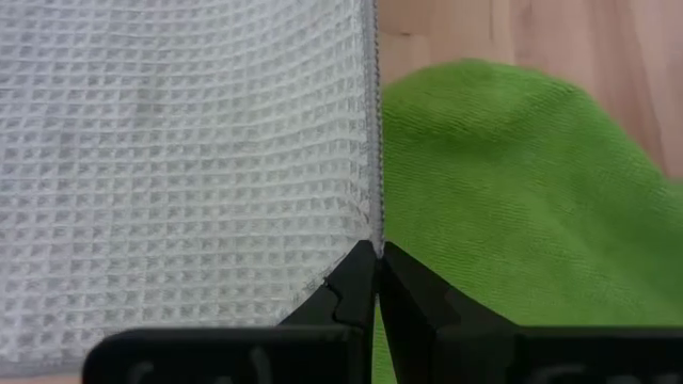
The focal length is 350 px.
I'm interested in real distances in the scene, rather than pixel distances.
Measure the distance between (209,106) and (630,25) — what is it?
0.23 m

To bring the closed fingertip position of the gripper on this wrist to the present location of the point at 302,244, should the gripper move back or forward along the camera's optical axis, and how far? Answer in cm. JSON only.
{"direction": "forward", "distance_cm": 2.8}

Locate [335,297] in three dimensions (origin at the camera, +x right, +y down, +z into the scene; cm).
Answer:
(-0.2, 2.0, 6.9)

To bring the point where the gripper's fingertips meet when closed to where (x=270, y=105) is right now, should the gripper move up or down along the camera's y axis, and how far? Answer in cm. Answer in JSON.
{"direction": "up", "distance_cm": 5.9}

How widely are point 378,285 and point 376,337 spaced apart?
6.0 cm

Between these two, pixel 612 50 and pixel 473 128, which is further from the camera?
pixel 612 50

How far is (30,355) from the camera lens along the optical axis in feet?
0.40

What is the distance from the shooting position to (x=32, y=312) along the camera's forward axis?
0.410ft

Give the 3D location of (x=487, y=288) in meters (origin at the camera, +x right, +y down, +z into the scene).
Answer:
(0.062, 0.040, 0.148)

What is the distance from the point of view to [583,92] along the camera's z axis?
162 mm

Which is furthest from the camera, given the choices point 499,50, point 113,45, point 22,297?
point 499,50

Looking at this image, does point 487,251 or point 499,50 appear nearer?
point 487,251

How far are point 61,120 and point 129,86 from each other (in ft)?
0.10

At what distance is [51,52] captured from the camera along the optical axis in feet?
0.48

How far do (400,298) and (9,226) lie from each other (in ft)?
0.49

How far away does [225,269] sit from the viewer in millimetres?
136

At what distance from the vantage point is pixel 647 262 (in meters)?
0.15

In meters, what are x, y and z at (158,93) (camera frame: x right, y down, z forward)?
(-0.081, -0.044, 0.149)

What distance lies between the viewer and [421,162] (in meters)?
0.16

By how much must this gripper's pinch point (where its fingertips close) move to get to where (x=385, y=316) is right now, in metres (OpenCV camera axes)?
(0.001, 0.013, -0.019)

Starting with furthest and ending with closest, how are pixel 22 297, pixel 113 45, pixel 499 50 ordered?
pixel 499 50 → pixel 113 45 → pixel 22 297

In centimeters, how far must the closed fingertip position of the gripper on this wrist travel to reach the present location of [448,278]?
5.4

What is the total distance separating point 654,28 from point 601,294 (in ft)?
0.51

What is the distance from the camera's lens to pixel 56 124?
140 mm

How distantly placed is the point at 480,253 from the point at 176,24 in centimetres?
17.0

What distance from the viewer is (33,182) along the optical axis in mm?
135

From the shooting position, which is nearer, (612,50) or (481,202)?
(481,202)
